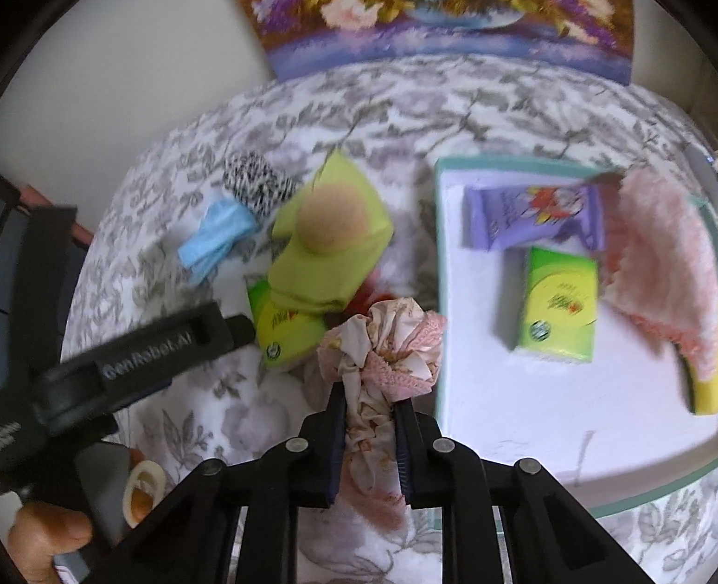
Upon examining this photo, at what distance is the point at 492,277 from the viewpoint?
0.565ft

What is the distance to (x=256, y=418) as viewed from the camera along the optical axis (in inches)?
7.33

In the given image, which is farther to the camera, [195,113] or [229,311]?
[195,113]

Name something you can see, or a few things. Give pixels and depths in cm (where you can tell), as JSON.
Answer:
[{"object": "purple packet", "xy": [532, 217], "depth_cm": 15.1}, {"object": "pink cloth", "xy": [662, 268]}, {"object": "scrunchie", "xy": [380, 354], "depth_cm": 10.5}]

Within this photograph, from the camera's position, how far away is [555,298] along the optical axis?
0.435ft

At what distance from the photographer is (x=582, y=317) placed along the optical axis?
12.4 centimetres

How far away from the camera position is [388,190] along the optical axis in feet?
0.73

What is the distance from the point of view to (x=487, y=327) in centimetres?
16.2

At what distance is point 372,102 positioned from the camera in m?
0.26

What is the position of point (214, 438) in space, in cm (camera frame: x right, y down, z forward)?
(-11.9, 11.6, 19.0)

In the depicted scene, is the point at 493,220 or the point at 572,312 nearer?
the point at 572,312

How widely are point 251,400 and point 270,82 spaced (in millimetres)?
522

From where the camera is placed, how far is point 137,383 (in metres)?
0.07

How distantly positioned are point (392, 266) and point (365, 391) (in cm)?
11.4

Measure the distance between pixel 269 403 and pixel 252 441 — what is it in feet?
0.11

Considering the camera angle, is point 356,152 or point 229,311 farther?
point 356,152

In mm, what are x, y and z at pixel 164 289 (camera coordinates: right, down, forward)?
(-219, -7, 269)

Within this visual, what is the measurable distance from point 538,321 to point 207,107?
68.0 centimetres
